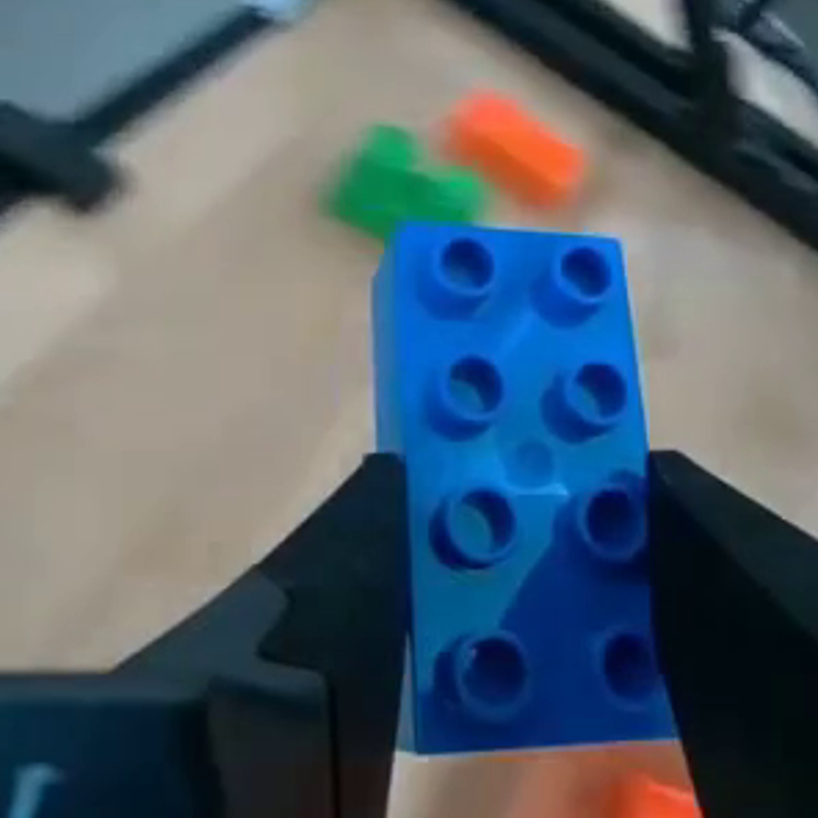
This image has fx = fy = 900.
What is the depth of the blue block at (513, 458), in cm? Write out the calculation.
True size ≈ 5.8 cm
Opposite edges: (494, 231), (539, 743)
Apparent size = √((539 − 494)² + (743 − 231)²) = 514 px
Depth = focal length × true size / apparent size = 900 × 5.8 / 514 = 10.2 cm
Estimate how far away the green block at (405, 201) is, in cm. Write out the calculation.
True size ≈ 3.5 cm
Opposite edges: (385, 236), (429, 162)
Apparent size = √((429 − 385)² + (236 − 162)²) = 86 px
Depth = focal length × true size / apparent size = 900 × 3.5 / 86 = 36.6 cm
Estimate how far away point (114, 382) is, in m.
0.292
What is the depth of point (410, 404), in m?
0.102
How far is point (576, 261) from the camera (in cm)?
11.2
